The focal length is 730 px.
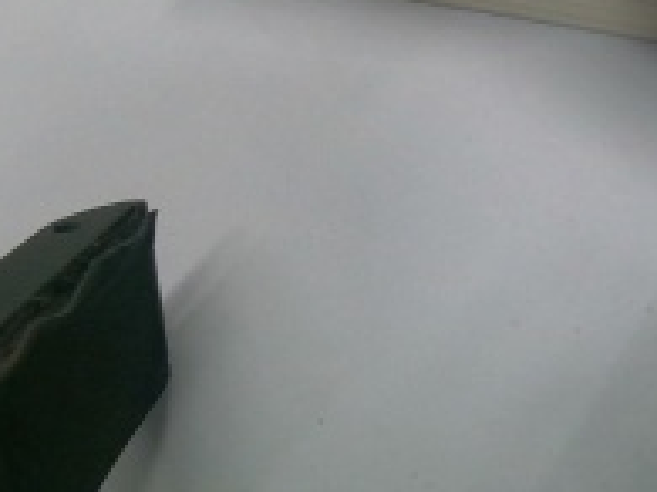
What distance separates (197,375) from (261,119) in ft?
0.135

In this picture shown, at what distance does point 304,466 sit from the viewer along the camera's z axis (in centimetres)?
9.6

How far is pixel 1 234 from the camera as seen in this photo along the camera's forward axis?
0.359 ft

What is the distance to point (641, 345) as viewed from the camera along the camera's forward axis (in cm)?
9.7

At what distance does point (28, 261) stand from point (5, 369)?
1.7cm

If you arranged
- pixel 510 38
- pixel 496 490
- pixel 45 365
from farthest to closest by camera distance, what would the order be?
pixel 510 38, pixel 496 490, pixel 45 365

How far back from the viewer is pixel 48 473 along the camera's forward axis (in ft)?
0.232

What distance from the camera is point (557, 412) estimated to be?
0.095 m

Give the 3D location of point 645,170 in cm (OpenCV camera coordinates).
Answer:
(4.9, -1.2, 10.6)

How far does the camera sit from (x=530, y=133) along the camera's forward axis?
111mm

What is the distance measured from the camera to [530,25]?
0.391 ft

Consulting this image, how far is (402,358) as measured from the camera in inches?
3.95

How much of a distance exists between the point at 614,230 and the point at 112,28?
8.9 cm

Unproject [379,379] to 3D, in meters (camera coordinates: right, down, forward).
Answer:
(0.007, 0.018, 0.100)

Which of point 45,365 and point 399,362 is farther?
point 399,362

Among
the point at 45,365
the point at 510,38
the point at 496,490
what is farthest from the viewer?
the point at 510,38

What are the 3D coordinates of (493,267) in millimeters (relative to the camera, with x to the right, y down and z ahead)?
(24, 3, 104)

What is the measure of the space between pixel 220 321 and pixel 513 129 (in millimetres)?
53

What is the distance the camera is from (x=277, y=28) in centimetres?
12.5

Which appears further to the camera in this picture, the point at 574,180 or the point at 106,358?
the point at 574,180

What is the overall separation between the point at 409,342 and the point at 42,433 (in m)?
0.049

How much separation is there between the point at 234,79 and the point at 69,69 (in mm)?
27

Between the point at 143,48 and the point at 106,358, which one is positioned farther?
the point at 143,48
